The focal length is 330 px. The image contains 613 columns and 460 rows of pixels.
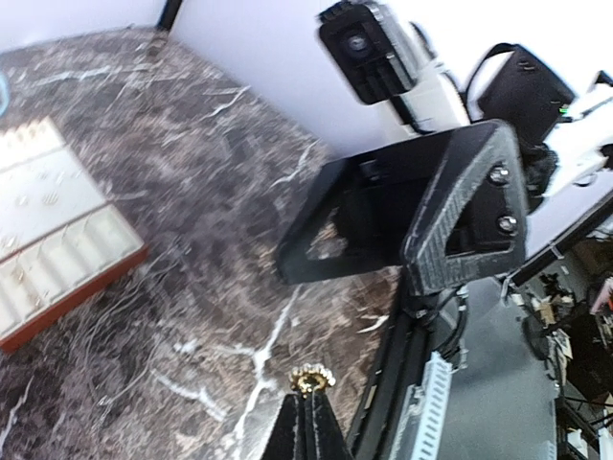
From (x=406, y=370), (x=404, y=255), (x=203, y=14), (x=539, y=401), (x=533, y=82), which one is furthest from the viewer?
(x=203, y=14)

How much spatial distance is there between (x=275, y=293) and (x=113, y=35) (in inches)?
22.63

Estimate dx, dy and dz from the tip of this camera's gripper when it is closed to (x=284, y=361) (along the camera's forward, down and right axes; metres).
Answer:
(0.199, 0.068, -0.015)

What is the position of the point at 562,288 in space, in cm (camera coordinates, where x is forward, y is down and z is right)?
(296.5, 67.6, 311.3)

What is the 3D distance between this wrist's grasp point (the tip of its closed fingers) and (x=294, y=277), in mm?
56

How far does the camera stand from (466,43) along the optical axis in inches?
18.27

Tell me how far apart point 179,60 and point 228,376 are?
555 mm

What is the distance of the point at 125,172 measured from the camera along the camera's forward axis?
32.8cm

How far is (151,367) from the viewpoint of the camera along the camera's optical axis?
0.227 m

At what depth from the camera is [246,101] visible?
1.838 ft

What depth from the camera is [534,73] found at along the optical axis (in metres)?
0.150

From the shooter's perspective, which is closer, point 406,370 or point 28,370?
point 28,370

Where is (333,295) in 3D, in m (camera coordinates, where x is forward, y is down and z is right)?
(0.377, 0.075, 0.041)

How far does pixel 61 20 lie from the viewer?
0.408 metres

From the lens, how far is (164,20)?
640 mm

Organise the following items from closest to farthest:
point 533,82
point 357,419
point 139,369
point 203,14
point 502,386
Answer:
1. point 533,82
2. point 139,369
3. point 357,419
4. point 502,386
5. point 203,14

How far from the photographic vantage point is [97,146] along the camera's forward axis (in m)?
0.327

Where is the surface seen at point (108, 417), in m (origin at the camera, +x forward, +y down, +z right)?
(0.185, 0.135, -0.138)

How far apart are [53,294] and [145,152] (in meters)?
0.217

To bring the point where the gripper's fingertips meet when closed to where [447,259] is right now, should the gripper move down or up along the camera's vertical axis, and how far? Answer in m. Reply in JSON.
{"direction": "up", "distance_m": 0.045}

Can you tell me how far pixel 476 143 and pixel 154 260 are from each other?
0.276m

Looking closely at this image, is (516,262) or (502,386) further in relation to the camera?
(502,386)

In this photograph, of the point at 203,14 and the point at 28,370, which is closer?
the point at 28,370

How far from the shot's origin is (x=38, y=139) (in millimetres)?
261

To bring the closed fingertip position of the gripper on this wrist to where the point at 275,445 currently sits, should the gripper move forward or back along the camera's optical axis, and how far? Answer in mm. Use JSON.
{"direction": "back", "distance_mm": 29}

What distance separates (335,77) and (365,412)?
1.879 ft

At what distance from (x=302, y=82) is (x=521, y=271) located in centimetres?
62.4
